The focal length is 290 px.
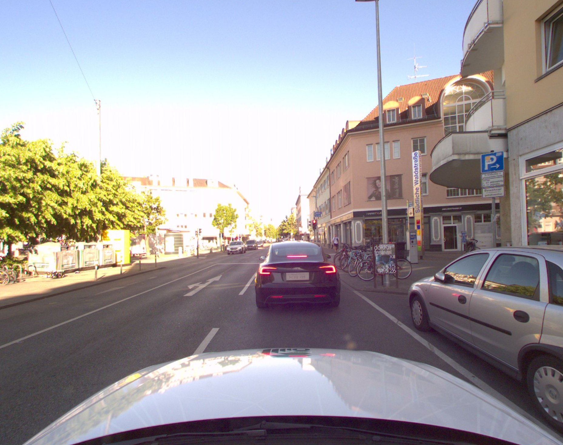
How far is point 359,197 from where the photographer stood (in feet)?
89.5

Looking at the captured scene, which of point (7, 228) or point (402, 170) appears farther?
point (402, 170)

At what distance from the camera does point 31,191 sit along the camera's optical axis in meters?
13.8

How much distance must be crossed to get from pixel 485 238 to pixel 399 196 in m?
7.38

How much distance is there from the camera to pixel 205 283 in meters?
10.3

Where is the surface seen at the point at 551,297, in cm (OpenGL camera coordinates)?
(224, -62, -241)

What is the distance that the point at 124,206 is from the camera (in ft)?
72.3

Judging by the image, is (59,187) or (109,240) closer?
(59,187)

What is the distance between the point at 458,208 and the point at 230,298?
23.3m

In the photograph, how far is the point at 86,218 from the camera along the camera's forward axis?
1725 cm

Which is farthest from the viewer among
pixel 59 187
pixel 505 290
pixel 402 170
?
pixel 402 170

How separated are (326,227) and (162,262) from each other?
26090 mm

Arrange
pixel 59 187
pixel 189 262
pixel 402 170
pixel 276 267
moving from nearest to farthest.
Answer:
pixel 276 267, pixel 59 187, pixel 189 262, pixel 402 170

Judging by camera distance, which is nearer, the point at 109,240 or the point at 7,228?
the point at 7,228

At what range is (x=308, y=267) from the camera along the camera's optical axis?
19.0 ft

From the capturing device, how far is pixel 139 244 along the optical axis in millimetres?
38830

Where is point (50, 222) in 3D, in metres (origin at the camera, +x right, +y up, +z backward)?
(-11.34, -0.02, -14.47)

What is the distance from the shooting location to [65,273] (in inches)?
589

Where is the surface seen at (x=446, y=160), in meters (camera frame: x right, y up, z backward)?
(5.04, 1.85, -9.08)

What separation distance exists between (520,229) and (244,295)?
26.0 feet

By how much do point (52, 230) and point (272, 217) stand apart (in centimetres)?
4989

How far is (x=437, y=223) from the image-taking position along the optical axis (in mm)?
24801

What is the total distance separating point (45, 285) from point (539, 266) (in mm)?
14957
